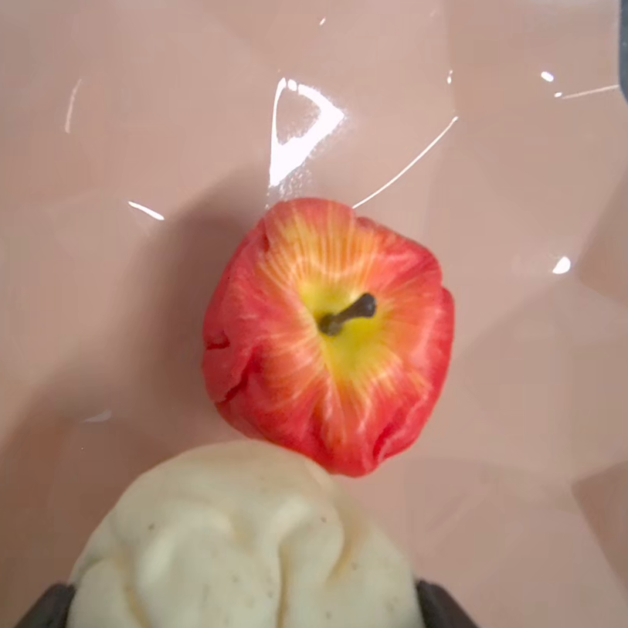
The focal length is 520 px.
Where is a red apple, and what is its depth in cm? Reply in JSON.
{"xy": [326, 360], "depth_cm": 12.3}
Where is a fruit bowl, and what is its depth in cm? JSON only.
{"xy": [306, 58], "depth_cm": 17.2}
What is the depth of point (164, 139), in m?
0.16
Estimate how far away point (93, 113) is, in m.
0.14
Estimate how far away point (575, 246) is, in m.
0.18
